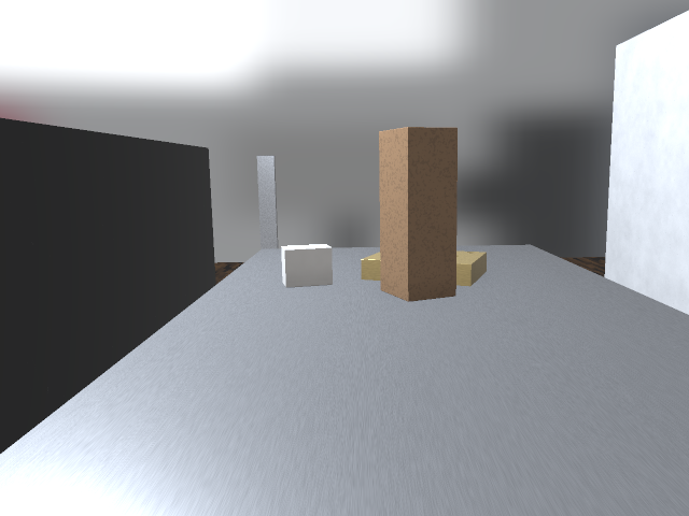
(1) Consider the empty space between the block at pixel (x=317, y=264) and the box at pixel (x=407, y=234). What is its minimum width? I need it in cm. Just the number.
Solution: 9.8
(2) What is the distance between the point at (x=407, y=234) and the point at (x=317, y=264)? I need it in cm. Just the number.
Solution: 20.6
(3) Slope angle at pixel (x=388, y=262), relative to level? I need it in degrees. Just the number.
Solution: 90
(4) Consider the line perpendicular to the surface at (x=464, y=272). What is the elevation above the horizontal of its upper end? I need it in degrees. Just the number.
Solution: 0
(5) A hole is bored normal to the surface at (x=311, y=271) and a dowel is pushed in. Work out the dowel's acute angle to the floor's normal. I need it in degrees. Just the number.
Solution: 90
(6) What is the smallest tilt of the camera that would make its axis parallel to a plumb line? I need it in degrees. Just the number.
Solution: 81
